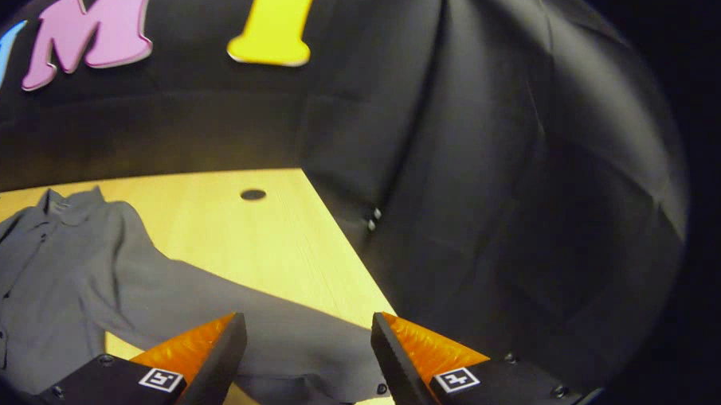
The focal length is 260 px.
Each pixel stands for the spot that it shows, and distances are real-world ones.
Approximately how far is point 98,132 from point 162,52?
250 mm

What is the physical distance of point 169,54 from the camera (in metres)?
0.29

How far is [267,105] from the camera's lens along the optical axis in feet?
1.56

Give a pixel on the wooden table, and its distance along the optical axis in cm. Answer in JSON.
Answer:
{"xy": [243, 235], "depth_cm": 34.8}

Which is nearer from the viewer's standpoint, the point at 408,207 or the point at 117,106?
the point at 117,106

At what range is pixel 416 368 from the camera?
0.262 feet

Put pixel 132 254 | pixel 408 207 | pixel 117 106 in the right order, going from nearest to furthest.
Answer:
pixel 132 254 → pixel 117 106 → pixel 408 207

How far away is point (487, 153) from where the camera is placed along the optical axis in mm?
466

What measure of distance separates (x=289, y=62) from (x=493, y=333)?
83.0 cm

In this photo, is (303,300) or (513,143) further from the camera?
(513,143)

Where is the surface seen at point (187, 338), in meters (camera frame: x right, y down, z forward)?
(-0.078, 0.075, 0.084)

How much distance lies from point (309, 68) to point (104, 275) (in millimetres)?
543

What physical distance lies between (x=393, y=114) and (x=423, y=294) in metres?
0.51

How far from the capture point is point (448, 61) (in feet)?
1.49

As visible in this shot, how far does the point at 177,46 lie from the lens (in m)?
0.29

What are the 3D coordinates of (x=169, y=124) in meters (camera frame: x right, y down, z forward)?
(-0.381, -0.191, 0.394)

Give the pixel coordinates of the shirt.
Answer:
[36, 289]

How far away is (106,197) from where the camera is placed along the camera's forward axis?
33.4 cm

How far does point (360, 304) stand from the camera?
0.29m
